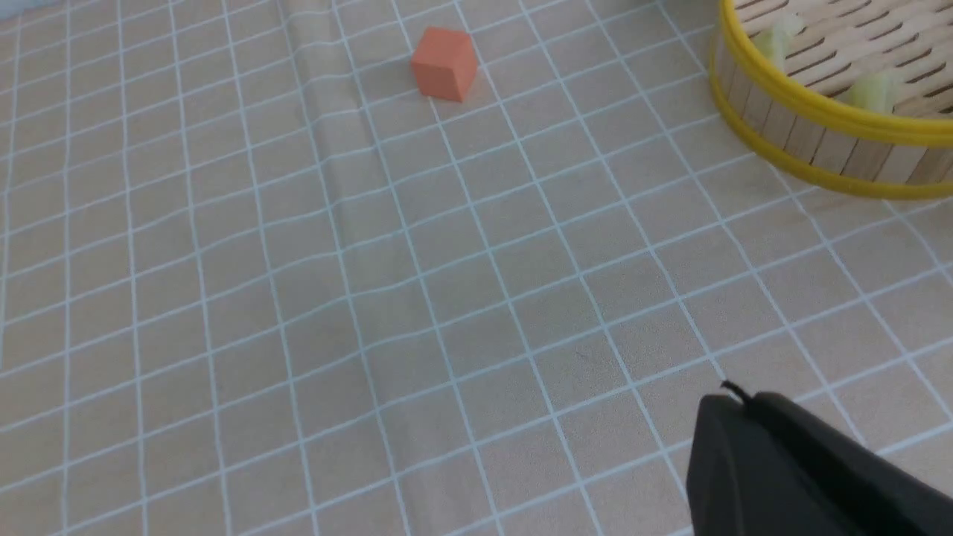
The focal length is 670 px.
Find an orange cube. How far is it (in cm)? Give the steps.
Location: (444, 64)
Opposite edges: (437, 97), (451, 30)
Size in pixels = √((451 - 437)² + (97 - 30)²) = 68 px
True size ≈ 4.9 cm
Distance from the camera = focal length × true size / size in pixels = 670 × 4.9 / 68 = 48.3 cm
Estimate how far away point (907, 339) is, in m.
0.38
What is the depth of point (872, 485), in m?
0.09
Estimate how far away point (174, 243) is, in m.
0.49
